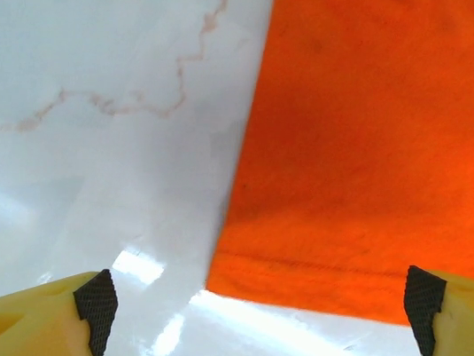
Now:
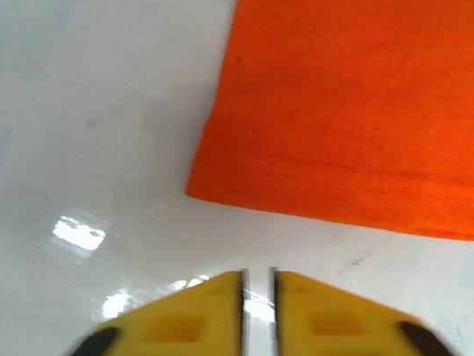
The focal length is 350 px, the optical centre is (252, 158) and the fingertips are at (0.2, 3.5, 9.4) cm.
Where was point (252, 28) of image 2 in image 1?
[254, 163]
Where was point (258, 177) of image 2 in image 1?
[260, 276]
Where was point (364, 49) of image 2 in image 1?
[347, 173]
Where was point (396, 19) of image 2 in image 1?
[372, 146]
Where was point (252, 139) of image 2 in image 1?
[254, 247]
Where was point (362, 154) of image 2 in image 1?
[349, 258]
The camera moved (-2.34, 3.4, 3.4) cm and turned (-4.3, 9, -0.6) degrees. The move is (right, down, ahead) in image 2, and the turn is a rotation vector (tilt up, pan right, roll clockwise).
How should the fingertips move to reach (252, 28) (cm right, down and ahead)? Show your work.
Match in image 1: (254, 163)
Lens distortion: small
Corrected for the turn = (254, 163) rotated by (4.3, -9, 0.6) degrees = (199, 136)
Disparity in y = 136 - 28 = 108 px
Pixels from centre = 136 - 158 = -22 px
Depth = (focal length × move down - pixels from centre × move ahead) / disparity = (350 × 3.4 - (-22) × 3.4) / 108 = (1190 - (-74.8)) / 108 = 1264.8 / 108 = 11.7 cm
Right of the camera = (x - centre x) × depth / focal length = (252 - 252) × 11.7 / 350 = 0.0 cm
Down from the camera = (y - centre y) × depth / focal length = (28 - 158) × 11.7 / 350 = -4.3 cm
Offset = (right, down, depth) - fingertips = (0.0, -4.3, 11.7) - (0.2, 3.5, 9.4) = (-0.2, -7.8, 2.3) cm
Between the fingers? no
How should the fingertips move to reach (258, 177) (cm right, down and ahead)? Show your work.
Match in image 1: (260, 276)
Lens distortion: small
Corrected for the turn = (260, 276) rotated by (4.3, -9, 0.6) degrees = (204, 248)
Disparity in y = 248 - 177 = 71 px
Pixels from centre = 248 - 158 = 90 px
Depth = (focal length × move down - pixels from centre × move ahead) / disparity = (350 × 3.4 - 90 × 3.4) / 71 = (1190 - 306) / 71 = 884 / 71 = 12.5 cm
Right of the camera = (x - centre x) × depth / focal length = (258 - 252) × 12.5 / 350 = 0.2 cm
Down from the camera = (y - centre y) × depth / focal length = (177 - 158) × 12.5 / 350 = 0.7 cm
Offset = (right, down, depth) - fingertips = (0.2, 0.7, 12.5) - (0.2, 3.5, 9.4) = (0.0, -2.8, 3.1) cm
Between the fingers? no
